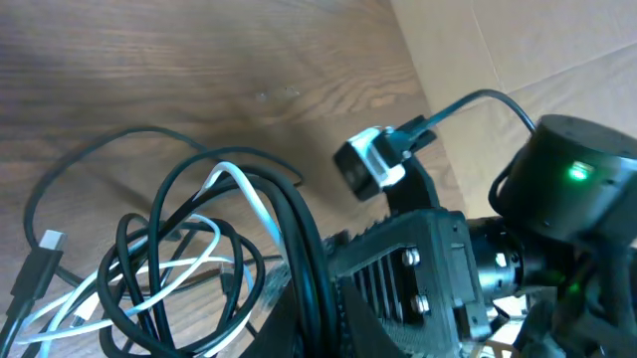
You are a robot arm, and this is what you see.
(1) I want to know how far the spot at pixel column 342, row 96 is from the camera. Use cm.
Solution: 56.4
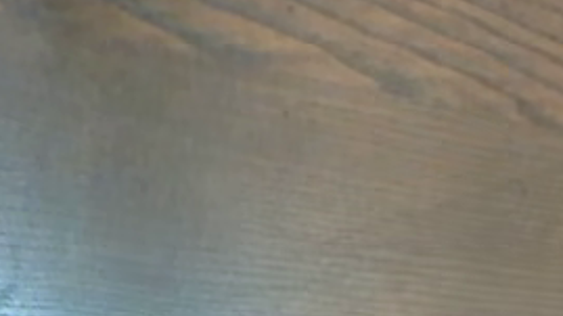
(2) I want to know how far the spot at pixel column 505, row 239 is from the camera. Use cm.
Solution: 34.9
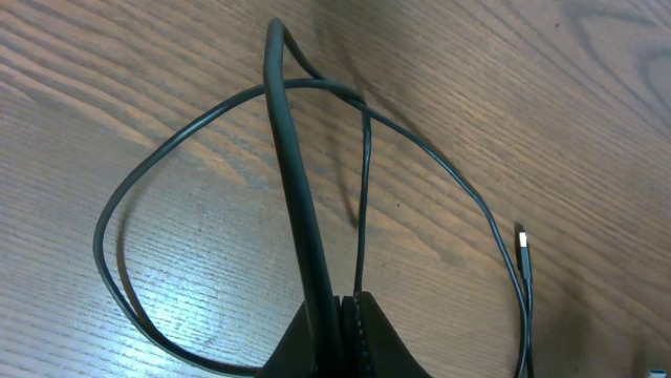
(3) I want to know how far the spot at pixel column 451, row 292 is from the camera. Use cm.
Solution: 27.5
